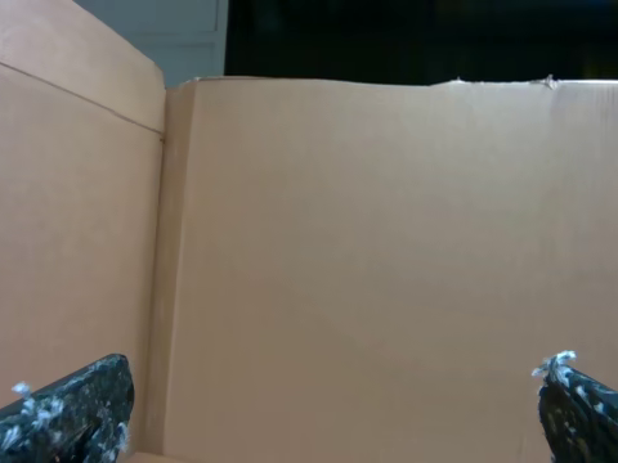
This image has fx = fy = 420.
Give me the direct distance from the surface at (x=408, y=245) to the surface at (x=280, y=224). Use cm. 24 cm
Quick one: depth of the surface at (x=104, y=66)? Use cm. 75 cm
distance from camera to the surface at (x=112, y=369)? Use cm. 9 cm
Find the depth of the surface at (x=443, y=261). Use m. 0.72 m
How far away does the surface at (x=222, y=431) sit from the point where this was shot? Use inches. 33 in
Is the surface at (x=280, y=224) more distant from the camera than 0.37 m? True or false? true
